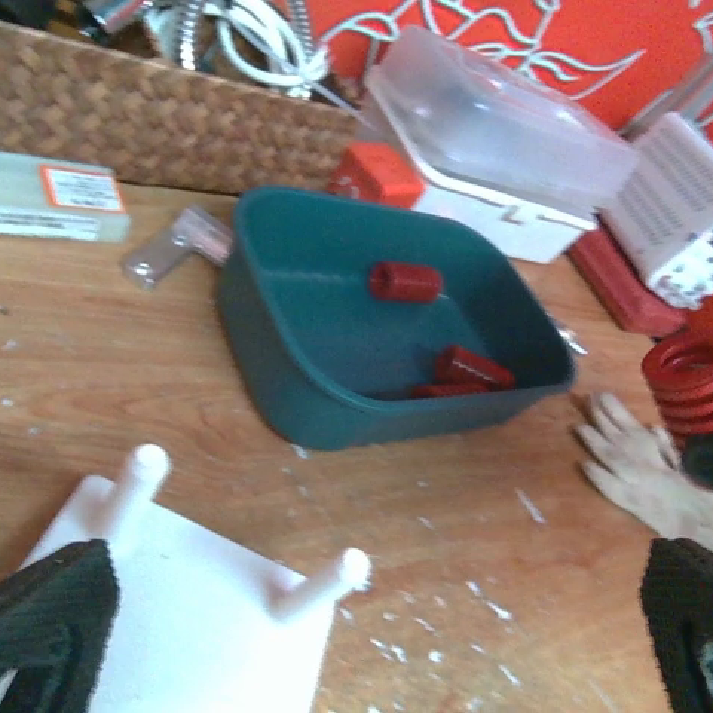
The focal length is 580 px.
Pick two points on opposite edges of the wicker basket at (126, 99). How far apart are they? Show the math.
Real size ≈ 6.7 cm
Endpoints: (108, 165), (138, 57)
Apparent size = sqrt((138 - 108)^2 + (165 - 57)^2) = 112 px
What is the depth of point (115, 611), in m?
0.090
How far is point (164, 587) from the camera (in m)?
0.225
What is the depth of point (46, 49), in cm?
28.7
